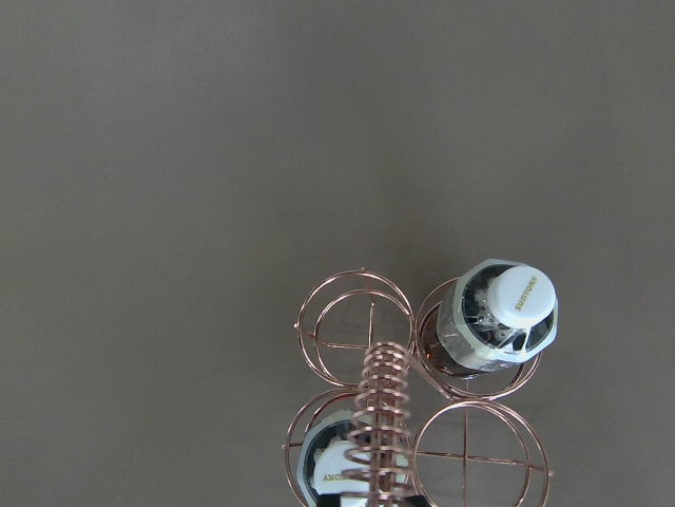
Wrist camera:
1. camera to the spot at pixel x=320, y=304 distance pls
~500 millimeters
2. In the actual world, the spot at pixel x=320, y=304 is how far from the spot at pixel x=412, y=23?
~302 millimeters
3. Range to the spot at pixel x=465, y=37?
~488 millimeters
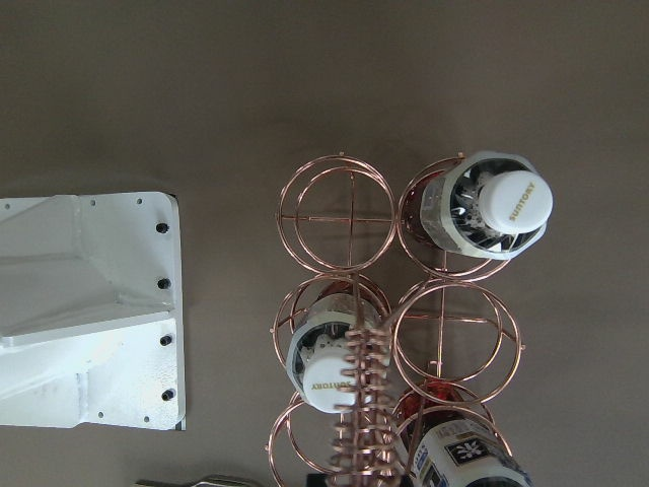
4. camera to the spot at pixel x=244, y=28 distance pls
~480 millimeters
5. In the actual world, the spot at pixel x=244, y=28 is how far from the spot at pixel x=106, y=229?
~257 millimeters
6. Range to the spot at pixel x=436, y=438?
~329 millimeters
